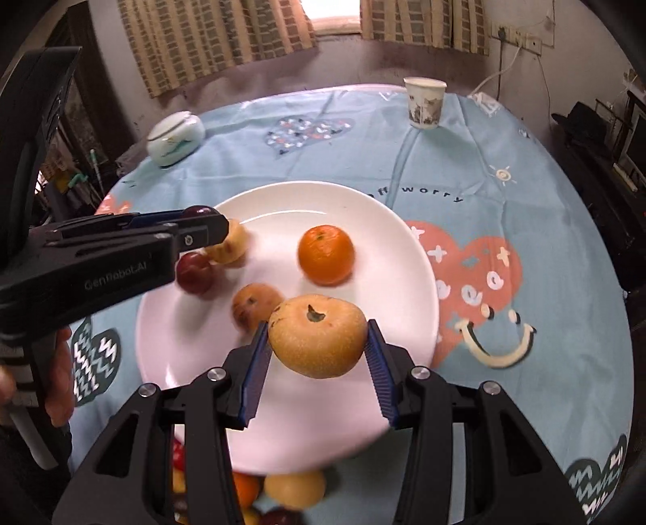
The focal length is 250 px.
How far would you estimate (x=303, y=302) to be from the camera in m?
0.113

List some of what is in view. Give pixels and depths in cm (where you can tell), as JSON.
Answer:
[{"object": "striped yellow fruit", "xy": [230, 242]}, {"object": "tan pear", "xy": [317, 339], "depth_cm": 9.6}, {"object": "plate", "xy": [388, 226], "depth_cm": 20.3}, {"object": "red plum", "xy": [194, 273], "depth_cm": 19.8}]

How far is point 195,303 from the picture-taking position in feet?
0.712

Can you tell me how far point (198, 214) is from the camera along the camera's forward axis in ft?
0.492

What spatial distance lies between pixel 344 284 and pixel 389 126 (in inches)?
12.08

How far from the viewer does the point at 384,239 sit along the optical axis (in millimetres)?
205

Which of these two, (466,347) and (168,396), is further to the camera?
(466,347)

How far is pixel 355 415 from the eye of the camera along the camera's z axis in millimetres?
138

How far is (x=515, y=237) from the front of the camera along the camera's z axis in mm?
198

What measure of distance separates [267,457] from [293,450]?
0.057 feet

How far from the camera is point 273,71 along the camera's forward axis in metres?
0.828

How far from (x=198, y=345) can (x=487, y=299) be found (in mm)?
256

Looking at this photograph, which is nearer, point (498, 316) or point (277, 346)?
point (277, 346)

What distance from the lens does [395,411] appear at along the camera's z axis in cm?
6.3

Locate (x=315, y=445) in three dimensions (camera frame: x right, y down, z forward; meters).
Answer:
(-0.003, 0.114, 0.126)

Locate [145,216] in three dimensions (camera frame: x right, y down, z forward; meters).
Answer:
(-0.114, -0.031, 0.131)

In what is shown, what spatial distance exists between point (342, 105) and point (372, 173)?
24.7 cm
